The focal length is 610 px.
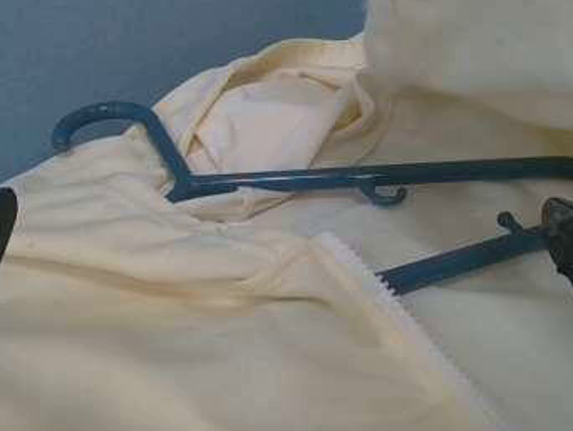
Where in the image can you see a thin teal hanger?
(428, 170)

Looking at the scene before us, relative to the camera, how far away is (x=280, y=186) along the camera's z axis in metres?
0.28

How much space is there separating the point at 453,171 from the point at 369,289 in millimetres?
94

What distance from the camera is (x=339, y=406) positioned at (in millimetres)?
194

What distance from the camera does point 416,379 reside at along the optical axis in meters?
0.20

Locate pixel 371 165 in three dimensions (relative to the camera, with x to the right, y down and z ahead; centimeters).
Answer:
(3.8, -2.3, 28.9)

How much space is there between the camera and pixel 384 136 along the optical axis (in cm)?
31.8

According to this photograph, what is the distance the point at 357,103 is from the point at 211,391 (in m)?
0.19

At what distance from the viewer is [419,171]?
288 mm

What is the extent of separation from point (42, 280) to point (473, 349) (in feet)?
0.54

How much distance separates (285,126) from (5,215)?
0.22 m

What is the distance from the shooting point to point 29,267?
0.23 meters

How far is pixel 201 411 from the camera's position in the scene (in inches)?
7.25

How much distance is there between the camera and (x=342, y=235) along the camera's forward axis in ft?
0.86

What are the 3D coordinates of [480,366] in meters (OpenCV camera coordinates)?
(0.068, 0.053, 0.225)
